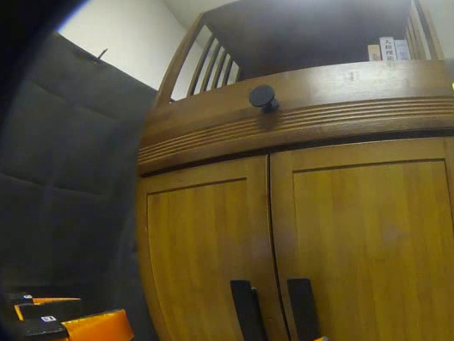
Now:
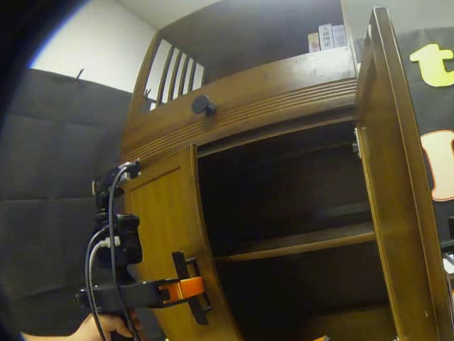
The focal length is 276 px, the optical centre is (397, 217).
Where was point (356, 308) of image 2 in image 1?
out of view
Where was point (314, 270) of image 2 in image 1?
hidden
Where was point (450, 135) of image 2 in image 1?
out of view
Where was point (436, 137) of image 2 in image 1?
out of view
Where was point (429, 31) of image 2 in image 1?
out of view
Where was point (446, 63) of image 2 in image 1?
out of view
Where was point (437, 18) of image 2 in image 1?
out of view
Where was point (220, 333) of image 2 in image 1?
out of view
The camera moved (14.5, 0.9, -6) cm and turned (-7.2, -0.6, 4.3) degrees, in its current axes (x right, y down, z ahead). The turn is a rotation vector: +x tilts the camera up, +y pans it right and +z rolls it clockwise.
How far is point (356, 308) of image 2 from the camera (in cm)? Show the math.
Match in image 1: out of view, so can't triangulate
Estimated depth: about 75.6 cm
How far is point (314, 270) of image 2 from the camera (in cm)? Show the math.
Match in image 1: hidden, so can't triangulate
Estimated depth: about 77.5 cm
